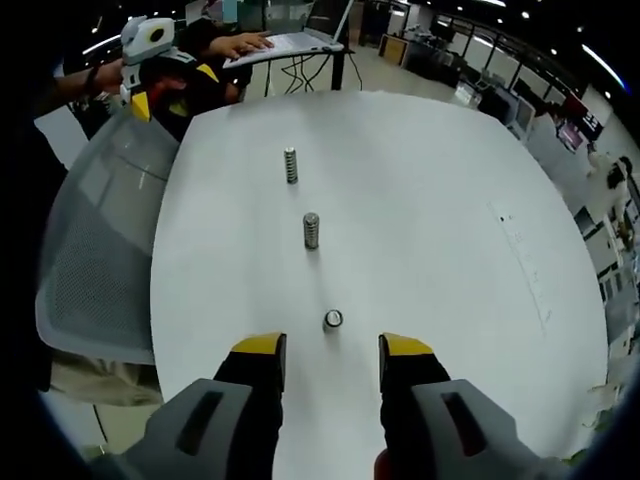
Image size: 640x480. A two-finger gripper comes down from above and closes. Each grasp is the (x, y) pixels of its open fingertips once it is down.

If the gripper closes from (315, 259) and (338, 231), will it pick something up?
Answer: No

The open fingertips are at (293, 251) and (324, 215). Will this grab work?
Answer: Yes

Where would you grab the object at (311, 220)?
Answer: [[294, 225], [328, 243]]

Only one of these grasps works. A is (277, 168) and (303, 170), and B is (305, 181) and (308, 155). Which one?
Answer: A

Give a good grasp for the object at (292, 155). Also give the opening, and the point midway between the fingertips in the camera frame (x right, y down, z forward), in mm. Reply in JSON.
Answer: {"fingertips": [[281, 175], [299, 160]], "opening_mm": 38, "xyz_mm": [-50, -104, 271]}

